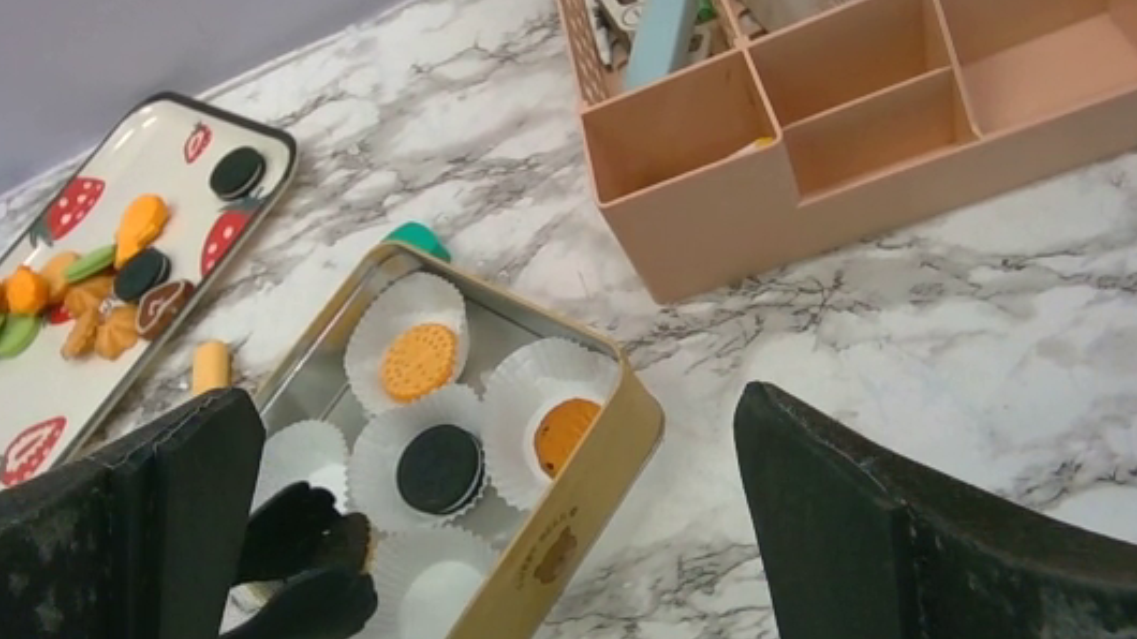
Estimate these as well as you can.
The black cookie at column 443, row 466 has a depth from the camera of 42.2 centimeters.
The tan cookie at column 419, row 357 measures 4.9 centimeters across.
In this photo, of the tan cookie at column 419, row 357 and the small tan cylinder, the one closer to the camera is the tan cookie.
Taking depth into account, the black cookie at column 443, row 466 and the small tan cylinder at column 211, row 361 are 20.2 centimeters apart.
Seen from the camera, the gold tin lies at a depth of 36.2 centimeters.
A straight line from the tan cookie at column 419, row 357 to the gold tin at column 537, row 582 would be 15.0 centimeters long.
